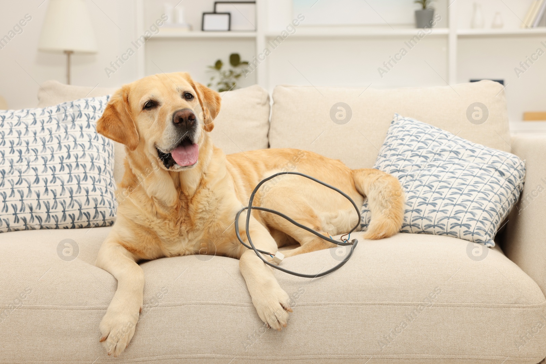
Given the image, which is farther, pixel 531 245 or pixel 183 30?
pixel 183 30

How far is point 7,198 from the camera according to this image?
1644 mm

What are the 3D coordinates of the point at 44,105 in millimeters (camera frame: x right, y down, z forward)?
(-1303, -437, 2131)

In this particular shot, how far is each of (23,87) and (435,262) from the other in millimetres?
4109

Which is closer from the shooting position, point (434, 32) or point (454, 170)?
point (454, 170)

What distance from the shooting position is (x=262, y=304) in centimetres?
102

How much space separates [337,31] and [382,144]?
2199mm

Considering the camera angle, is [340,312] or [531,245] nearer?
[340,312]

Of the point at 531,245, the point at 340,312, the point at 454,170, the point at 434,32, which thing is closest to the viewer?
the point at 340,312

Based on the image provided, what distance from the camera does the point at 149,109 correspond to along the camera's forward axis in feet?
4.58

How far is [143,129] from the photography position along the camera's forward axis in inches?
54.9

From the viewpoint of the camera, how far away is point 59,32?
317 cm

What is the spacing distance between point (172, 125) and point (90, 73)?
3008 mm

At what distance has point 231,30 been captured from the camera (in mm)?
3838

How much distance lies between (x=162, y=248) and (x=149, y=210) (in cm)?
15

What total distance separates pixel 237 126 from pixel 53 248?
1.08 meters

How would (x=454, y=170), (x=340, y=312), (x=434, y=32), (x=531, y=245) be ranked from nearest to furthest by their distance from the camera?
(x=340, y=312) → (x=531, y=245) → (x=454, y=170) → (x=434, y=32)

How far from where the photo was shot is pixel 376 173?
1644 mm

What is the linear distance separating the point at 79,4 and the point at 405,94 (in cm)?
285

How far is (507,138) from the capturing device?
6.05ft

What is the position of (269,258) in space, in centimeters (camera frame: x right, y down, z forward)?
(-1, 25, 124)

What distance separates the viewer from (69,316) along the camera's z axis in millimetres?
1046

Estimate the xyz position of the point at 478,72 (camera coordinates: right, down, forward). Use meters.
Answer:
(2.06, -1.10, 3.75)
